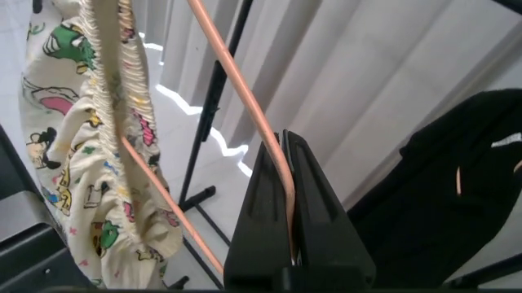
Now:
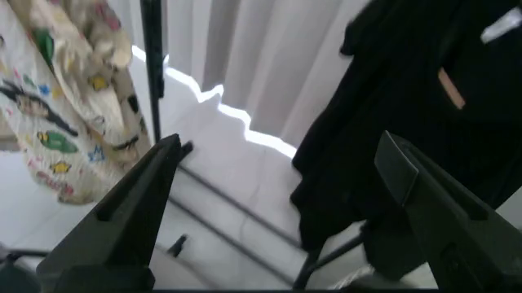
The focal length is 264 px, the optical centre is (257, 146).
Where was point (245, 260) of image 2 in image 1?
out of view
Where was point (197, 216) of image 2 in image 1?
[203, 260]
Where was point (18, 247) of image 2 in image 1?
hidden
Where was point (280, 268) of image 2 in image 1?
out of view
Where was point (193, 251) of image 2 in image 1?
out of view
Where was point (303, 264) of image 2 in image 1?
out of view
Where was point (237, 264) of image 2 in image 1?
out of view
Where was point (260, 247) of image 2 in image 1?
out of view
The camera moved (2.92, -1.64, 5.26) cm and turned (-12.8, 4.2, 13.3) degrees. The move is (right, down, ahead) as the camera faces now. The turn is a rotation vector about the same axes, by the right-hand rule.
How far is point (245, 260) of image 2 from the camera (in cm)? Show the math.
Same point in image 1: out of view, so can't triangulate
Depth ≈ 100.1 cm
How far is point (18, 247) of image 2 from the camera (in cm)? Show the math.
Same point in image 1: hidden, so can't triangulate
Depth ≈ 85.0 cm
